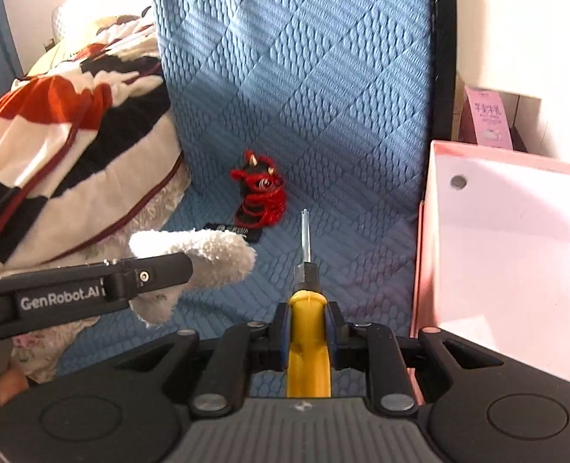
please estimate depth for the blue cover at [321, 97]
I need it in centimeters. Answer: 35.3 centimeters
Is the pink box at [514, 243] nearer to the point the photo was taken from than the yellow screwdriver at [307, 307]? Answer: No
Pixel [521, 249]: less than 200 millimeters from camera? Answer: No
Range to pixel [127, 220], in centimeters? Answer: 39.4 centimeters
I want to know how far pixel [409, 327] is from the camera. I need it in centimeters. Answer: 28.5 centimeters
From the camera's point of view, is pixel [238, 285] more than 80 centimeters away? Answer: No
